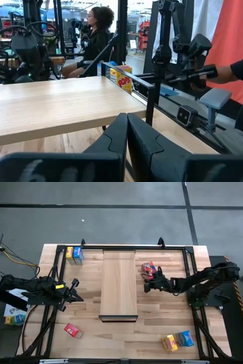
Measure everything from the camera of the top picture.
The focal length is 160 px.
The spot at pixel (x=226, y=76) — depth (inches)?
Roughly 28.0 in.
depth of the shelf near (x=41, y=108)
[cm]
Maybe 21.7 cm.
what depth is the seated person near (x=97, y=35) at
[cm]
I'd say 174.8 cm.
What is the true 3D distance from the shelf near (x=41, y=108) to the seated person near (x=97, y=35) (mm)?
About 1658 mm.
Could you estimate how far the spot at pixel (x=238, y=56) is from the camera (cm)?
Roughly 183.0 cm.
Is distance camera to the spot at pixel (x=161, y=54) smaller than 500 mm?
No.
